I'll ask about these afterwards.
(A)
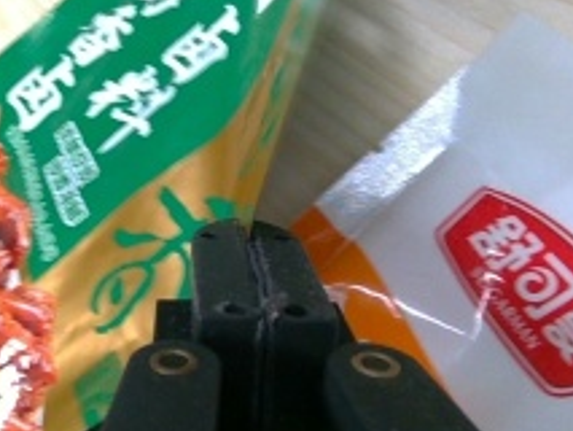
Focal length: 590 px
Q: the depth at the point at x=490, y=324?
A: 11.8 cm
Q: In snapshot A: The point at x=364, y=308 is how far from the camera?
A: 12.5 cm
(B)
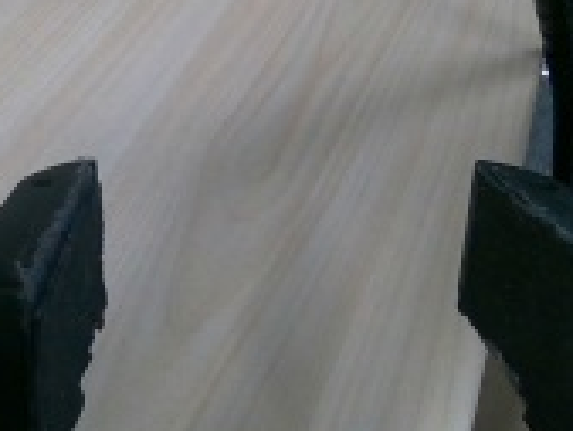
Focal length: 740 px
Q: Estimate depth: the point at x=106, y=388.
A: 16.1 cm
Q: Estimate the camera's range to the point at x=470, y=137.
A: 22.9 cm
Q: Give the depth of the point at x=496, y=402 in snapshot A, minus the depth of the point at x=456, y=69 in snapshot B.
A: -13.8 cm
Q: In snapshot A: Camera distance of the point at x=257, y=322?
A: 7.6 cm
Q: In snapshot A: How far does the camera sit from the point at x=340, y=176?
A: 15.8 cm
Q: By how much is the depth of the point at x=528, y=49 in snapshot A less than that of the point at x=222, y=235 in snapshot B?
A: 4.1 cm
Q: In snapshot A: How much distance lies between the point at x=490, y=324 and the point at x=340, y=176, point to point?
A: 5.6 cm
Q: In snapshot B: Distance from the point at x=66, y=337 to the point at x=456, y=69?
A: 19.5 cm
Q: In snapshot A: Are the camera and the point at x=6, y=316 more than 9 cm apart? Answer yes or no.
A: Yes
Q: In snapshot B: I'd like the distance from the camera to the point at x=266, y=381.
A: 17.0 cm
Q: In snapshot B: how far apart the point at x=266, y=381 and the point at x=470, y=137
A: 10.4 cm
